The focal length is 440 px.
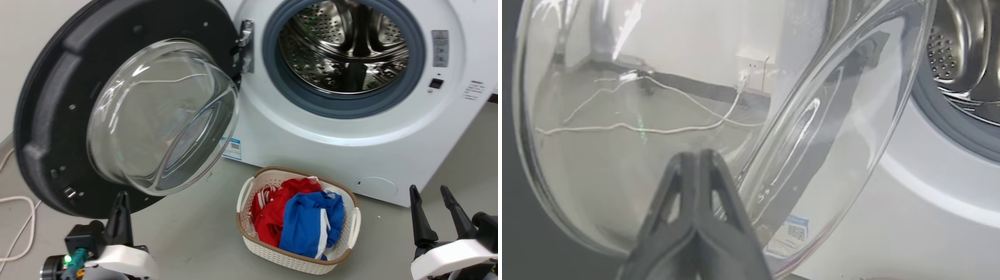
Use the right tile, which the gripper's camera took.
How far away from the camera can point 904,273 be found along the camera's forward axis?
2.164 feet

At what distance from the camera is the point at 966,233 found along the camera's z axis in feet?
1.95

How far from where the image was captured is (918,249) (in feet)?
2.07

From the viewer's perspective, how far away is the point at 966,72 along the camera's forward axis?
2.891 ft

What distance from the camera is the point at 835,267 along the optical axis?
0.70m

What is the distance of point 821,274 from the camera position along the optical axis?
717 millimetres

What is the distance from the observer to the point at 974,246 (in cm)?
59.9

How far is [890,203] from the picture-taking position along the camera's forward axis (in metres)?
0.61
